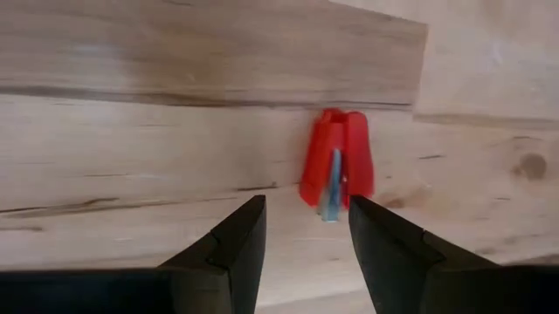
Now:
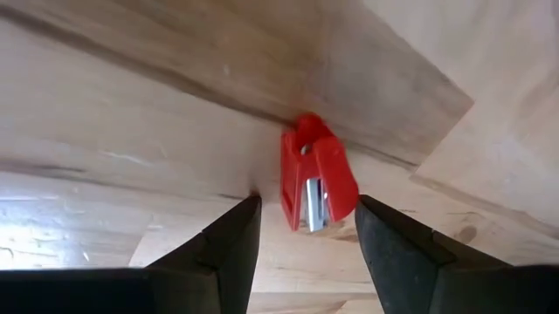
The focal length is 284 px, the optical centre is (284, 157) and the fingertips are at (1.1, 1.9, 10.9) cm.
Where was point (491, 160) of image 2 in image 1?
[493, 73]
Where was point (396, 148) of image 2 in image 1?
[379, 94]
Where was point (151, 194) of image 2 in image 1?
[176, 204]
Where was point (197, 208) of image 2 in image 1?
[224, 208]
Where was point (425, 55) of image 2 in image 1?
[352, 4]
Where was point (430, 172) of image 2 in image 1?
[431, 107]
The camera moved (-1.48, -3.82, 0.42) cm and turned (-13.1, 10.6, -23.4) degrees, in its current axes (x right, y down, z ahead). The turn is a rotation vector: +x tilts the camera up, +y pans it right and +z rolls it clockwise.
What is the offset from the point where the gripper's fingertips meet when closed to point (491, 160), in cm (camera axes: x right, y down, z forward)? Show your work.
Match in image 1: (493, 73)
Lens distortion: small
Corrected for the turn = (493, 73) rotated by (13.1, -10.6, 23.4) degrees = (458, 91)
Parallax in y = 91 − 160 = -69 px
Pixels from centre = 91 − 157 = -66 px
Depth = (focal length × move down − pixels from centre × move ahead) / parallax = (284 × (-3.82) − (-66) × 0.42) / (-69) = (-1084.88 − (-27.72)) / (-69) = -1057.16 / (-69) = 15.3 cm
Right of the camera = (x − centre x) × depth / focal length = (491 − 284) × 15.3 / 284 = 11.2 cm
Down from the camera = (y − centre y) × depth / focal length = (160 − 157) × 15.3 / 284 = 0.2 cm
Offset = (right, down, depth) − fingertips = (11.2, 0.2, 15.3) − (1.1, 1.9, 10.9) = (10.1, -1.7, 4.4) cm
Between the fingers? no
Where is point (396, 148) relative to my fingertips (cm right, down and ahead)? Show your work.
Match in image 1: (379, 94)
Lens distortion: small
Corrected for the turn = (379, 94) rotated by (13.1, -10.6, 23.4) degrees = (359, 62)
Parallax in y = 62 − 148 = -86 px
Pixels from centre = 62 − 157 = -95 px
Depth = (focal length × move down − pixels from centre × move ahead) / parallax = (284 × (-3.82) − (-95) × 0.42) / (-86) = (-1084.88 − (-39.9)) / (-86) = -1044.98 / (-86) = 12.2 cm
Right of the camera = (x − centre x) × depth / focal length = (396 − 284) × 12.2 / 284 = 4.8 cm
Down from the camera = (y − centre y) × depth / focal length = (148 − 157) × 12.2 / 284 = -0.4 cm
Offset = (right, down, depth) − fingertips = (4.8, -0.4, 12.2) − (1.1, 1.9, 10.9) = (3.7, -2.3, 1.3) cm
Between the fingers? no
